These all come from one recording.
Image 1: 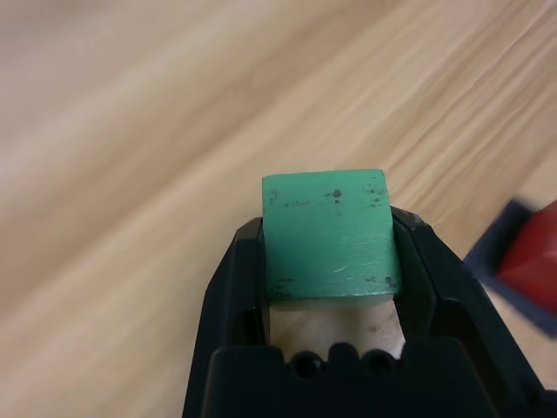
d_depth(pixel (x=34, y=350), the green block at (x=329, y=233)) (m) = 0.05
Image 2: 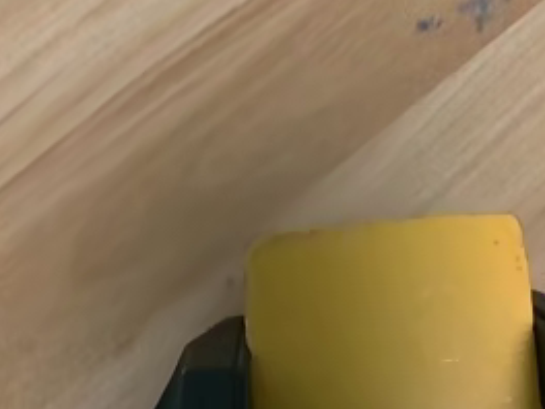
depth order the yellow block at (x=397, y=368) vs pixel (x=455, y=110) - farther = pixel (x=455, y=110)
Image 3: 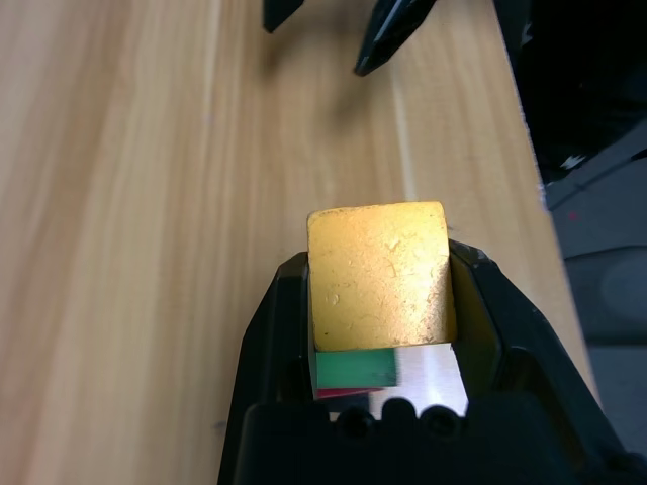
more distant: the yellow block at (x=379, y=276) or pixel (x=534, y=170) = pixel (x=534, y=170)
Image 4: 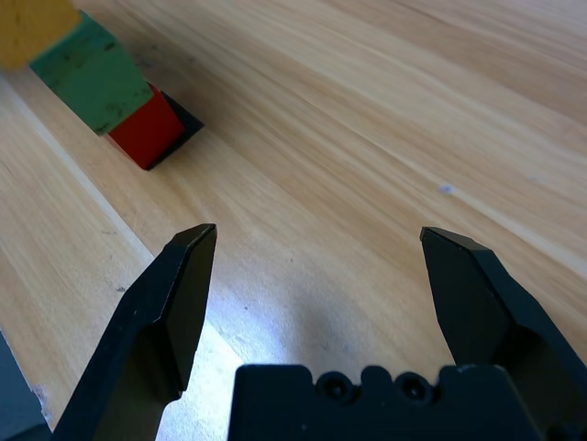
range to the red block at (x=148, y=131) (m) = 0.23
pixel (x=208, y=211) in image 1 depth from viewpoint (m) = 0.19
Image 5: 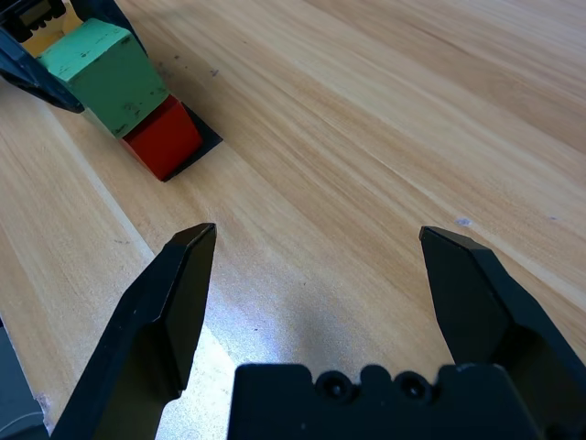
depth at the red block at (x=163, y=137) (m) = 0.22
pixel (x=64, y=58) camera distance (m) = 0.18
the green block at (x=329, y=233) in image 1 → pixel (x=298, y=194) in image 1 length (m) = 0.02
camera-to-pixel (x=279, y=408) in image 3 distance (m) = 0.06
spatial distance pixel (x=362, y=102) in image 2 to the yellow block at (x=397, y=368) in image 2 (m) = 0.07
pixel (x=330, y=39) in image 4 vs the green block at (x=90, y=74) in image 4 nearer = green block at (x=90, y=74) in image 4
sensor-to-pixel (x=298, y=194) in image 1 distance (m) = 0.12
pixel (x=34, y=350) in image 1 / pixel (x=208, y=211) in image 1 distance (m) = 0.10
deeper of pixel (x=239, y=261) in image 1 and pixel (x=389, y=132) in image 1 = pixel (x=389, y=132) in image 1
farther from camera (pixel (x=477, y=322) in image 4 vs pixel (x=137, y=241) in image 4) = pixel (x=137, y=241) in image 4
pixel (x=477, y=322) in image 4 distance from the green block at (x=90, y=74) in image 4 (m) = 0.20
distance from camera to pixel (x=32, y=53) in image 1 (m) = 0.24
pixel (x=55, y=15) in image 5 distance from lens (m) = 0.21
